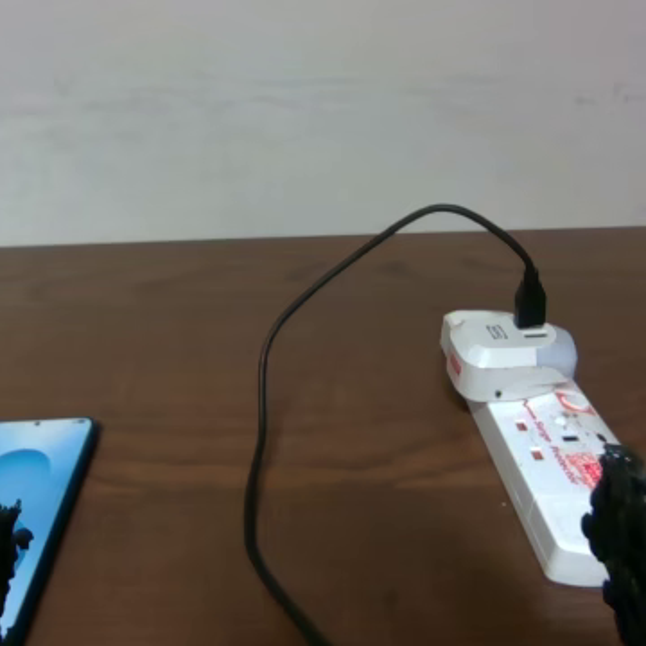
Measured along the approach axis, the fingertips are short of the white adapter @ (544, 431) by 19.2 cm.
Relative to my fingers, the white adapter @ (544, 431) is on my right.
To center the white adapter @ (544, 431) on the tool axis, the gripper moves 14.4 cm to the right and 11.6 cm down.
